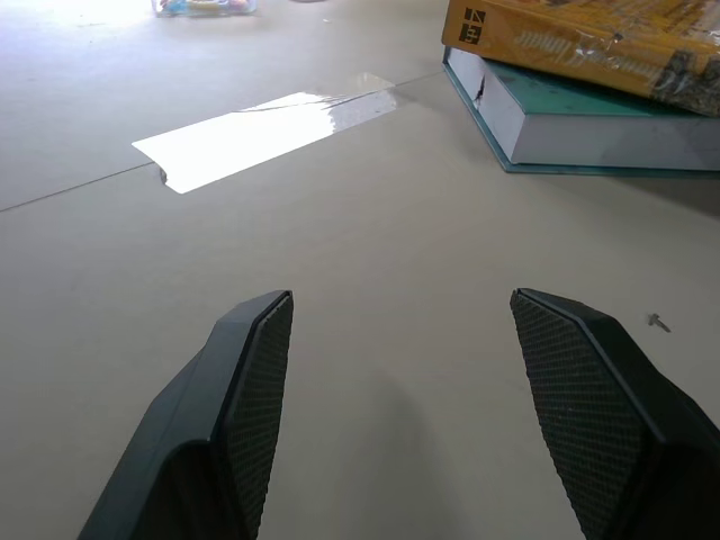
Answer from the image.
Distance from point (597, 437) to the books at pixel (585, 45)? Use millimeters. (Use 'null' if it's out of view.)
239 mm
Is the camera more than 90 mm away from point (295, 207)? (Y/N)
Y
